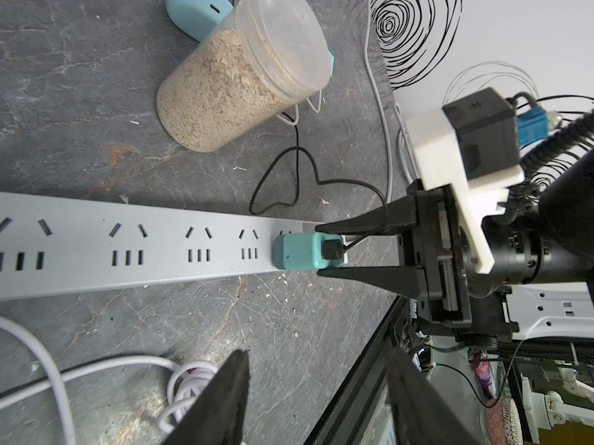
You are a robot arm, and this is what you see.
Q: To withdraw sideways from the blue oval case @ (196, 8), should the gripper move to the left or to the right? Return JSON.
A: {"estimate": "right"}
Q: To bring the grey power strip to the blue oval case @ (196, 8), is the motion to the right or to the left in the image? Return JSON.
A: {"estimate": "right"}
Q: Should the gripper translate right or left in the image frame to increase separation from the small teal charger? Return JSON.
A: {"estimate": "right"}
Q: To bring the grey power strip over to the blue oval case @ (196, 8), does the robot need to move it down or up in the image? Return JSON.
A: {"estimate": "up"}
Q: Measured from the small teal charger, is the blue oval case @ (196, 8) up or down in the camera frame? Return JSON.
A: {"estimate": "up"}
